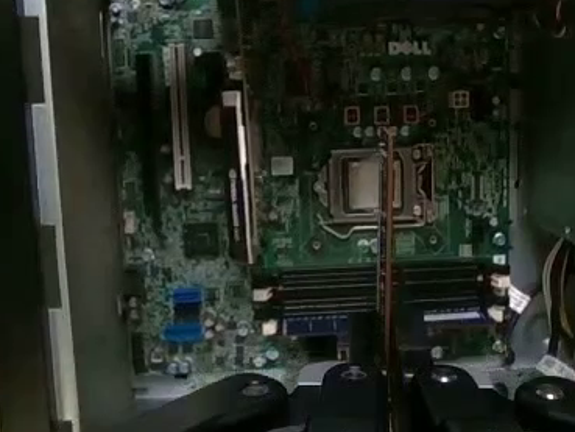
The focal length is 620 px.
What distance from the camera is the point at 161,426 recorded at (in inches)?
4.01

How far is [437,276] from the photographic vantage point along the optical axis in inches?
15.45

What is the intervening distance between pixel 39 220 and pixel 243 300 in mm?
183

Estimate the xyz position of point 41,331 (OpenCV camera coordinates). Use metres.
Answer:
(-0.092, 0.043, 0.242)

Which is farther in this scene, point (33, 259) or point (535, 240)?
point (535, 240)

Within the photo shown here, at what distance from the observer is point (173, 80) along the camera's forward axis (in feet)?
1.192

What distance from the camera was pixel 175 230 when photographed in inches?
15.49

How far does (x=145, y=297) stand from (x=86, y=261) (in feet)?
0.236

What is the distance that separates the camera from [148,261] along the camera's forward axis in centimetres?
39.5

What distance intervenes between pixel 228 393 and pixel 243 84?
0.223 m

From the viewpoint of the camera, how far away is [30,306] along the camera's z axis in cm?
24.1

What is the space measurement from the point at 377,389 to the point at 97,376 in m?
0.267

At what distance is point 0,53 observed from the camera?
8.77 inches

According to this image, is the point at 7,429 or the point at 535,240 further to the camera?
the point at 535,240

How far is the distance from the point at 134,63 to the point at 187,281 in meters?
0.138

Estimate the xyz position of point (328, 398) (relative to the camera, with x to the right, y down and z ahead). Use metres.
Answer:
(0.007, 0.031, 0.109)

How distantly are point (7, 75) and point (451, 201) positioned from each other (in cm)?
26.6

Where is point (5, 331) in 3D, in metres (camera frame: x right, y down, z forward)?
(-0.105, 0.043, 0.242)

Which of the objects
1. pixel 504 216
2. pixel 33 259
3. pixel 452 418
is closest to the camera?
pixel 452 418

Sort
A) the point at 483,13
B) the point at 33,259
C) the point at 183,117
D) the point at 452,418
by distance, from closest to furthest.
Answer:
the point at 452,418 < the point at 33,259 < the point at 483,13 < the point at 183,117

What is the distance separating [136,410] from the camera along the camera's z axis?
1.346 feet

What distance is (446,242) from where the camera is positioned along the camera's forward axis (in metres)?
0.394
